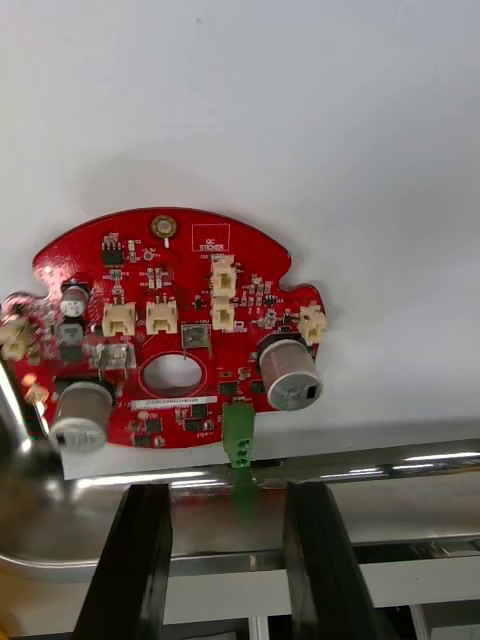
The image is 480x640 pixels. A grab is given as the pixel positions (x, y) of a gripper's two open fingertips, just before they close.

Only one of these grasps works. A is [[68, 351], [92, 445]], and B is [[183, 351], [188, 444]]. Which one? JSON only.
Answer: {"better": "A", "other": "misses"}

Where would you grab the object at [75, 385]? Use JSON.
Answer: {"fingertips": [[23, 386], [148, 419]]}

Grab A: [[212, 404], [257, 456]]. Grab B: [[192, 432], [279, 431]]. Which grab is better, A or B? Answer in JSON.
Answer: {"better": "B", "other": "slips"}

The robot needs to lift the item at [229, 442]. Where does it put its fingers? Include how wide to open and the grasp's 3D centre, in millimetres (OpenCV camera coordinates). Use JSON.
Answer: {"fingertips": [[189, 432], [282, 431]], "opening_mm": 32, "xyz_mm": [2, 42, 135]}

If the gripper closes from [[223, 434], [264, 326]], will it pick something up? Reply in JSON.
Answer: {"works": false, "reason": "slips"}

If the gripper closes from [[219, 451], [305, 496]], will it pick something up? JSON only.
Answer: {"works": false, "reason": "misses"}

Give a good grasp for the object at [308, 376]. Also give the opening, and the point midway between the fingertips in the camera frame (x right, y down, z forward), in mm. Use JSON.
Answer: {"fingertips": [[260, 318], [332, 388]], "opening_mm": 36, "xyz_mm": [20, 13, 115]}

